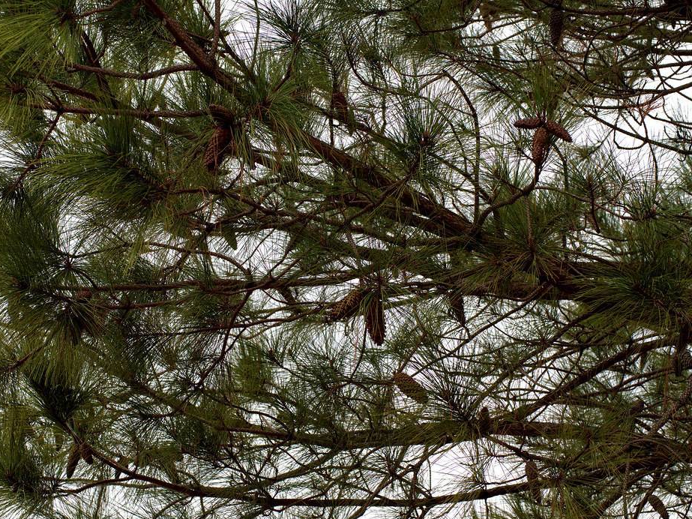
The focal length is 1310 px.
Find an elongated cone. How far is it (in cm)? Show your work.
Pixel: (375, 320)
Endpoints: (376, 293), (376, 344)
Apparent size = 344 − 293 = 51 px
Actual size ≈ 10.5 cm
Depth = focal length × actual size ÷ apparent size = 1310 × 10.5 ÷ 51 = 269.7 cm
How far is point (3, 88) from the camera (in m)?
2.547
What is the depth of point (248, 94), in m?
2.493
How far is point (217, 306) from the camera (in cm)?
323.6
